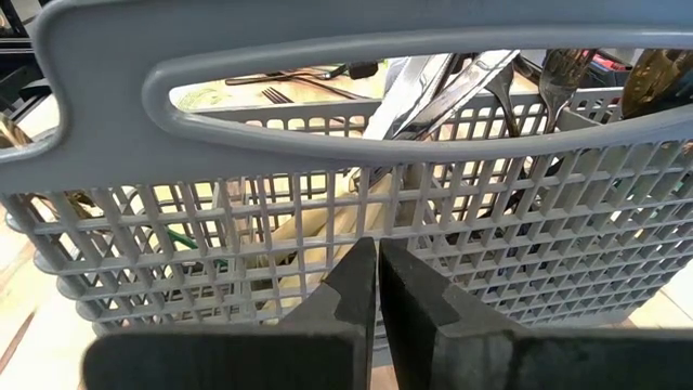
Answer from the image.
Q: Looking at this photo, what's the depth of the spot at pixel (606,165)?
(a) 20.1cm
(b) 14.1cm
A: (b)
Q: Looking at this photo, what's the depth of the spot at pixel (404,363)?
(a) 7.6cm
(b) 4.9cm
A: (a)
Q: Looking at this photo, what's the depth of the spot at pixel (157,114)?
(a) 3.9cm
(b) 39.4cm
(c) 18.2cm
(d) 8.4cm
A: (d)
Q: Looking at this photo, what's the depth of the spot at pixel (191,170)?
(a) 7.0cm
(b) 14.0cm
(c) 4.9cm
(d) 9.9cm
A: (d)
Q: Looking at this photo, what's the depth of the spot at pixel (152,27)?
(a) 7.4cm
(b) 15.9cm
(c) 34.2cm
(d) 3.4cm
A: (a)
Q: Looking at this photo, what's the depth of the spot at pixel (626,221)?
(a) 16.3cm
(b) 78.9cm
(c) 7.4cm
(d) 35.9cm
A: (a)
